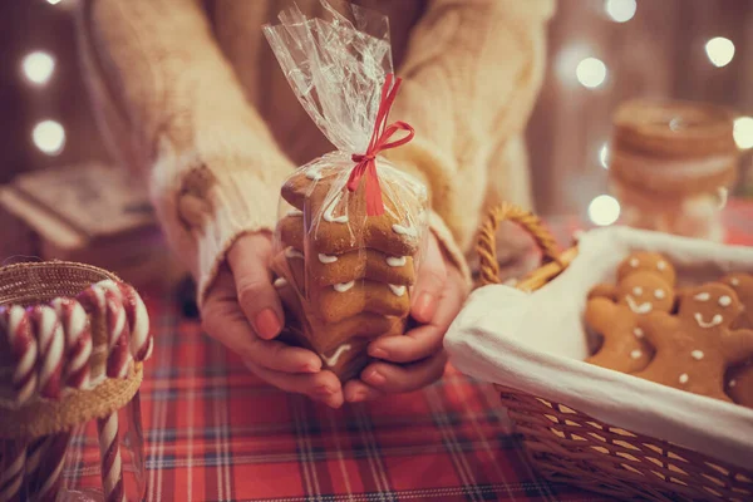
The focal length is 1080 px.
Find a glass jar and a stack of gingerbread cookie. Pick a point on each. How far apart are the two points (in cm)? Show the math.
Glass jar: at (673, 166), depth ≈ 86.6 cm
Stack of gingerbread cookie: at (345, 264), depth ≈ 57.8 cm
Offset in the image plane ≈ 26.5 cm
Depth offset = 86.6 − 57.8 = 28.8 cm
Straight-line distance = √(offset in the image plane² + depth offset²) = √(26.5² + 28.8²) = 39.1 cm
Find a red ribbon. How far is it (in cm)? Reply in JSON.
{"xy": [378, 147], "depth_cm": 59.6}
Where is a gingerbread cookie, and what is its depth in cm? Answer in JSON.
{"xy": [352, 218], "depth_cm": 57.6}
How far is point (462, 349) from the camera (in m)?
0.579
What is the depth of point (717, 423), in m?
0.518
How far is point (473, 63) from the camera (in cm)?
78.4
